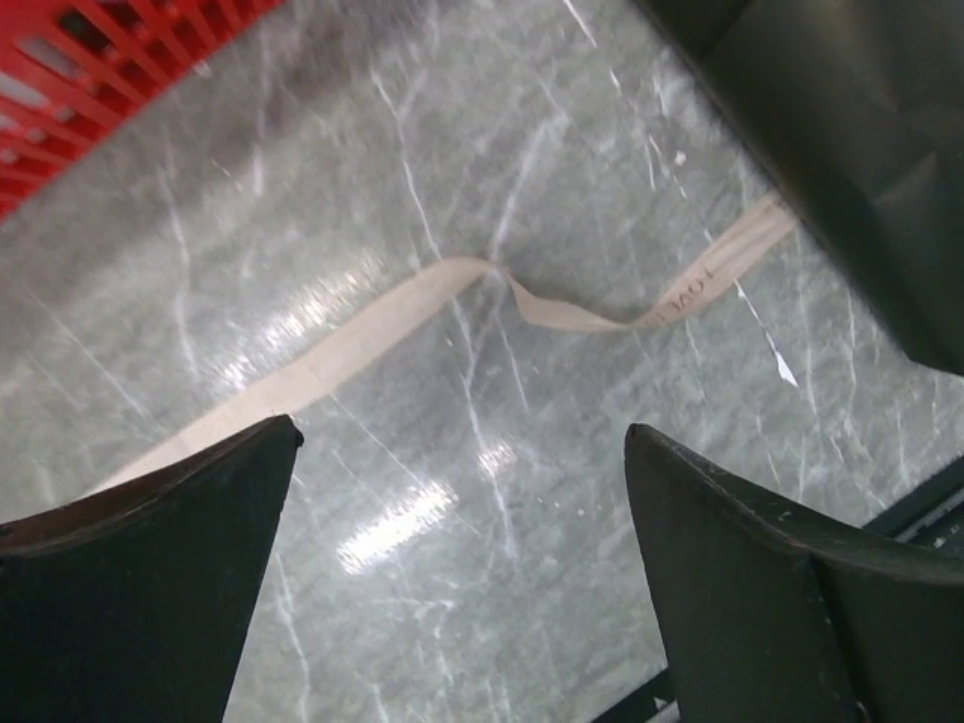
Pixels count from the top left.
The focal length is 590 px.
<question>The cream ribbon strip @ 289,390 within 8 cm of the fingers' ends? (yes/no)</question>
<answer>no</answer>
